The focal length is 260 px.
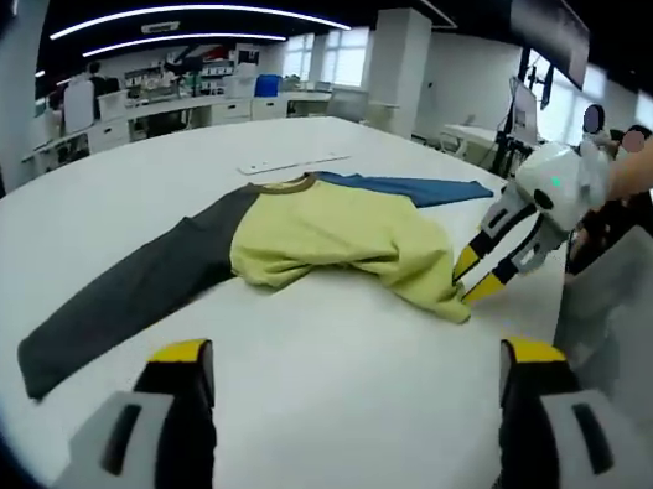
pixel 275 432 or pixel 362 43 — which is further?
pixel 362 43

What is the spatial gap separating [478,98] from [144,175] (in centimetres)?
538.4

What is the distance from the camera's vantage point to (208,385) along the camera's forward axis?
3.34 inches

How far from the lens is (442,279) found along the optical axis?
246mm

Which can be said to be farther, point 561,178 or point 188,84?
point 188,84

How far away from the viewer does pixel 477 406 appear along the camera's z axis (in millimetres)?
161

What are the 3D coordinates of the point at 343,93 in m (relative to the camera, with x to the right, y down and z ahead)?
(0.158, -1.672, 2.555)

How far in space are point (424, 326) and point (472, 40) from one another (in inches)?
230.48

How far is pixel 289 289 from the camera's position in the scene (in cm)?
26.7

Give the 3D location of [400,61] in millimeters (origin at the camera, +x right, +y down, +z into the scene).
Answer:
(1216, -3196, 3604)

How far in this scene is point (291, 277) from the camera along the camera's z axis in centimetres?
27.5

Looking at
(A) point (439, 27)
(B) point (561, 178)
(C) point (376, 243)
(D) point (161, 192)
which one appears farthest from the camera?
(A) point (439, 27)

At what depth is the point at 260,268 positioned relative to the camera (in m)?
0.272

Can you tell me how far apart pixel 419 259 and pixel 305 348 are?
0.144 metres

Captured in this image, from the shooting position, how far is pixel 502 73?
328.4cm

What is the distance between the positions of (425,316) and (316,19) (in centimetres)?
645.2

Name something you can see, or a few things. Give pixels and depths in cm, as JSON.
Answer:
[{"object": "white pillar", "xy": [398, 67], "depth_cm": 369.3}, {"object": "garment", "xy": [317, 240], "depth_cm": 29.9}]

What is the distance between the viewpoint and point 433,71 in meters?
4.243
